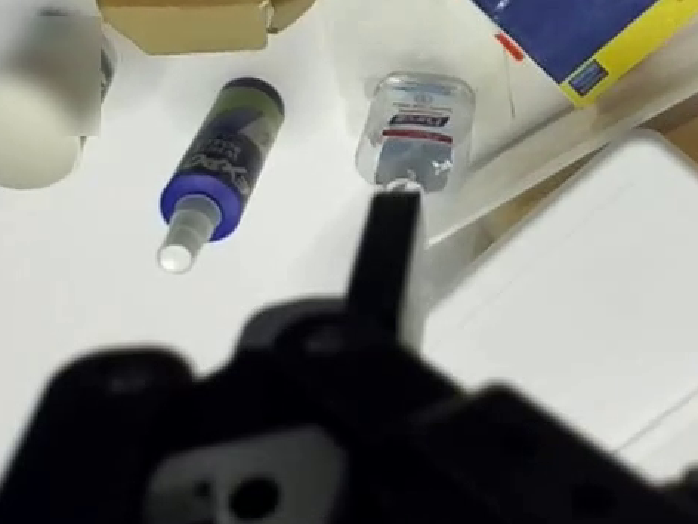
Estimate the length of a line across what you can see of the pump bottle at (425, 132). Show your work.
Real size ≈ 7.0 cm
Endpoints: (366, 125), (468, 138)
Apparent size = √((468 − 366)² + (138 − 125)²) = 103 px
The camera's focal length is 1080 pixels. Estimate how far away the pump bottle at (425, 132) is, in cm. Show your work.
Distance = focal length × real size ÷ apparent size = 1080 × 7.0 ÷ 103 = 73.4 cm
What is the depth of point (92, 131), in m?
0.736
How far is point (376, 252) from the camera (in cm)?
13.7
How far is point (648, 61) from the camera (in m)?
0.782
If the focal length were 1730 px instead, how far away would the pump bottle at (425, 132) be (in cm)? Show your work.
Distance = focal length × real size ÷ apparent size = 1730 × 7.0 ÷ 103 = 117.6 cm
